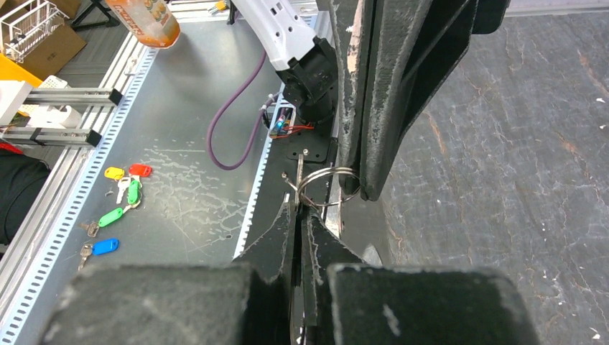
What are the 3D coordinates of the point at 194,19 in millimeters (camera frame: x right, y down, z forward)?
(-265, -378, 755)

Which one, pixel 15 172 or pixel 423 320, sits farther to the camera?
pixel 15 172

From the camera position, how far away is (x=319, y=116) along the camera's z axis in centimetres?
51.9

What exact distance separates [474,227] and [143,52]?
2.577ft

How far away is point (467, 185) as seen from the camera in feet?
1.476

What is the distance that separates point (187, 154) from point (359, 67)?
0.546 metres

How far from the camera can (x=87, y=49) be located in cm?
215.9

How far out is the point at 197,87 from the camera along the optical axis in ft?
2.150

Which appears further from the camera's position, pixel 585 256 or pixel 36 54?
pixel 36 54

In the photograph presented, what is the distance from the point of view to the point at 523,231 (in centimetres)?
40.9

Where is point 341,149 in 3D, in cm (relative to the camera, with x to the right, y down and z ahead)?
(1.2, -0.8, 10.1)

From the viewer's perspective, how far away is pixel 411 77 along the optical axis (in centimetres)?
11.0

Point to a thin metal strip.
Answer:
(300,169)

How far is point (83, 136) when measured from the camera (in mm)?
631

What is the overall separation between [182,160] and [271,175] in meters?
0.184

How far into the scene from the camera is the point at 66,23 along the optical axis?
208.1 cm

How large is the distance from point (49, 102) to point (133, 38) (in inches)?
9.88

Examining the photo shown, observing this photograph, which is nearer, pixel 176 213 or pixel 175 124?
pixel 176 213
